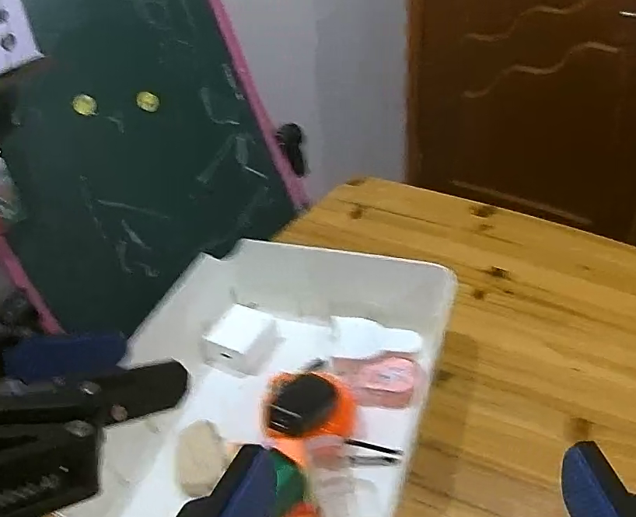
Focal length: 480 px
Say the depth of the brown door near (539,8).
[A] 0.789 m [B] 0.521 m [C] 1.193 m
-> C
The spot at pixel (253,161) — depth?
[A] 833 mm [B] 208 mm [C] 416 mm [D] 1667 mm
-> A
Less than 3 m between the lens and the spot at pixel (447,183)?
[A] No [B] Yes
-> B
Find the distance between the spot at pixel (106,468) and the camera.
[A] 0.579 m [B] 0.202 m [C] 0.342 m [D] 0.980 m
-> C
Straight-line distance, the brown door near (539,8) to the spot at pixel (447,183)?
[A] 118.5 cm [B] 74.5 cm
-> B
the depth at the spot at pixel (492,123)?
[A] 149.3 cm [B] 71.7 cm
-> A
